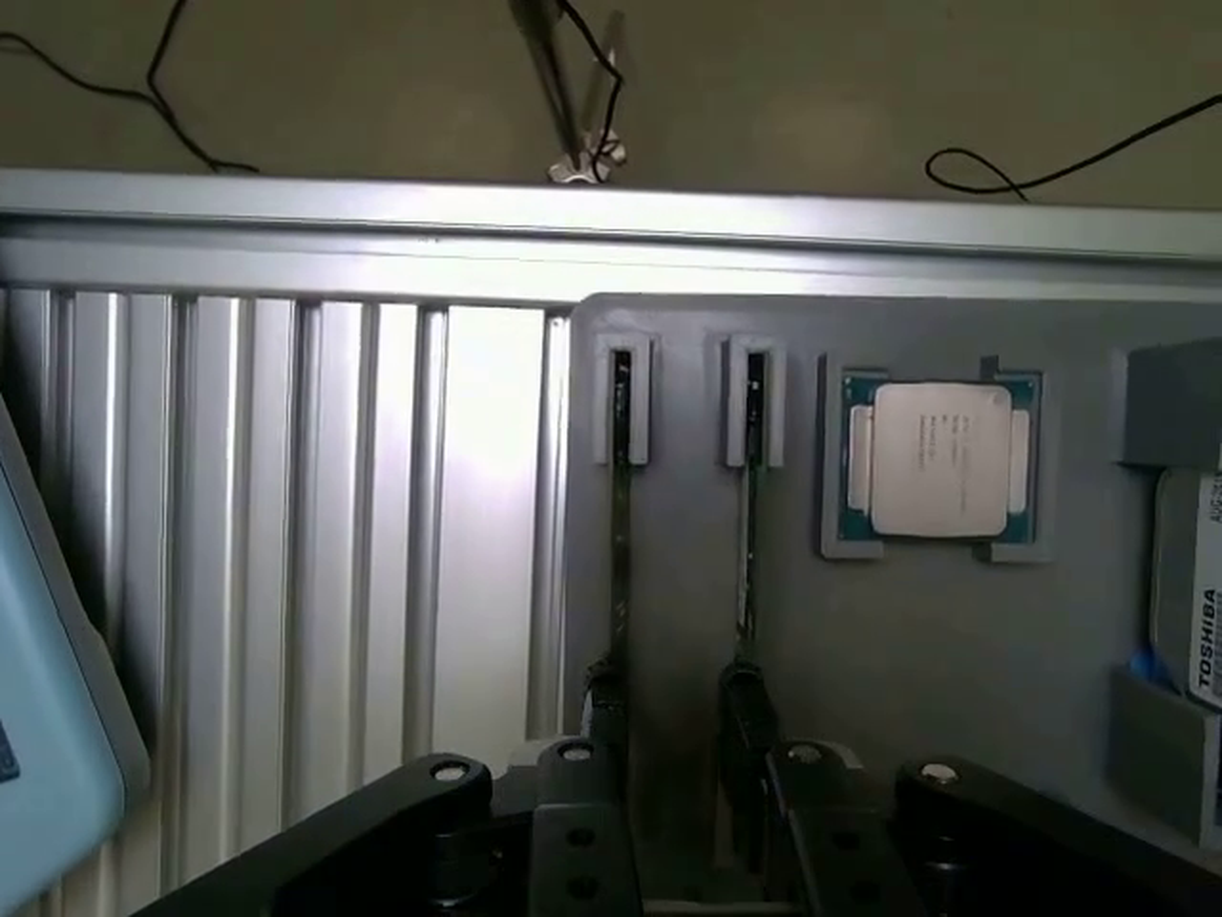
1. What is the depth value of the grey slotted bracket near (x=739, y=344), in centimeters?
19.6
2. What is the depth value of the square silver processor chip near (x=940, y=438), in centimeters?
20.3
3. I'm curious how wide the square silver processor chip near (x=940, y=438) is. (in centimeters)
3.8
